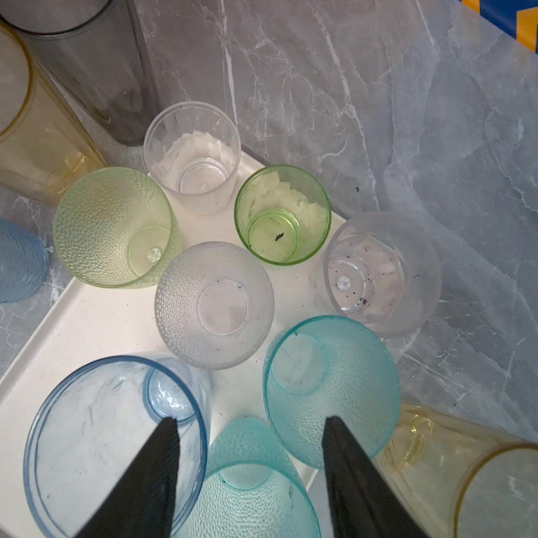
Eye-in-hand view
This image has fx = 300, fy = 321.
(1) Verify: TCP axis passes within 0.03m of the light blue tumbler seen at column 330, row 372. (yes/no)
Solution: no
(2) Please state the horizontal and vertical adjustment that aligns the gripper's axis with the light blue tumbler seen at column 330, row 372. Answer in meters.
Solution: right by 0.045m; down by 0.047m
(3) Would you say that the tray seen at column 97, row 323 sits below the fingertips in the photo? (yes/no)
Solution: no
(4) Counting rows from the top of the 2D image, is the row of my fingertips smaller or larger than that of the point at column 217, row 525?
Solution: smaller
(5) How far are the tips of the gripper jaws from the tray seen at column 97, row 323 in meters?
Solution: around 0.238m
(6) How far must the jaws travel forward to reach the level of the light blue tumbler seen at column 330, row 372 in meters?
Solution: around 0.067m
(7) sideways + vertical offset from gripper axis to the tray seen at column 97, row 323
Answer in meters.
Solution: left by 0.145m; down by 0.089m
